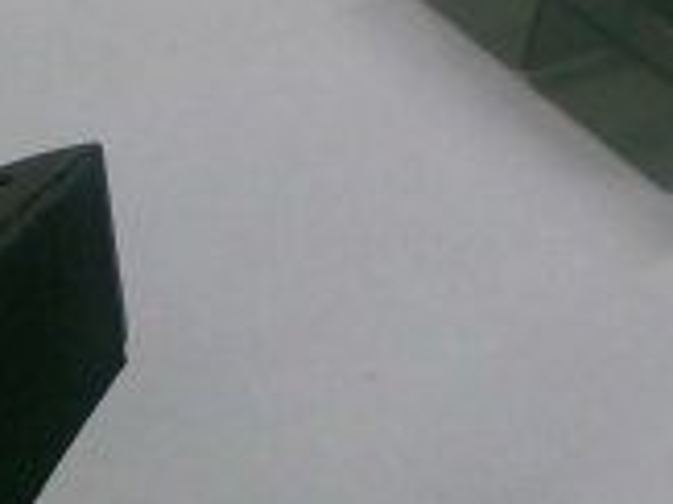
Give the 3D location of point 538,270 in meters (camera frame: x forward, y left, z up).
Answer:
(0.214, -0.049, -0.004)

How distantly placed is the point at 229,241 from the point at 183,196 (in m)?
0.019

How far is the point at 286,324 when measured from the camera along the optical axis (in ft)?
0.643

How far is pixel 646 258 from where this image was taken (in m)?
0.221

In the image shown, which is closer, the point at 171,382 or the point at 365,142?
the point at 171,382

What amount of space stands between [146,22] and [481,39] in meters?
0.104

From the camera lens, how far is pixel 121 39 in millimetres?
266

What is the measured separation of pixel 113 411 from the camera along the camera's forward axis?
0.178 metres

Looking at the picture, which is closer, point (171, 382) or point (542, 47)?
point (171, 382)

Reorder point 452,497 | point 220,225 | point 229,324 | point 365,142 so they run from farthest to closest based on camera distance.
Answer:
point 365,142 > point 220,225 > point 229,324 > point 452,497

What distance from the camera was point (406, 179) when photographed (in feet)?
0.768

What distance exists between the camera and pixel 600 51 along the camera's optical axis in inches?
9.54

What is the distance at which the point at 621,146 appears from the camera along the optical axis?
0.816 ft

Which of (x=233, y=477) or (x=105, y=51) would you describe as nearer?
(x=233, y=477)

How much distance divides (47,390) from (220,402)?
99 millimetres

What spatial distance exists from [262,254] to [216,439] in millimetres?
49

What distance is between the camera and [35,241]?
0.262 feet

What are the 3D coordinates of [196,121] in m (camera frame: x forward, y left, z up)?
(0.242, 0.036, 0.035)

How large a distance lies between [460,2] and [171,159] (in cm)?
11.3

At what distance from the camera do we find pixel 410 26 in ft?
0.947

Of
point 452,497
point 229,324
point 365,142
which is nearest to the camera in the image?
point 452,497

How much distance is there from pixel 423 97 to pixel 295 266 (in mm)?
80

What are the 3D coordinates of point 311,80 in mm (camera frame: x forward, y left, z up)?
(261, 7, 50)
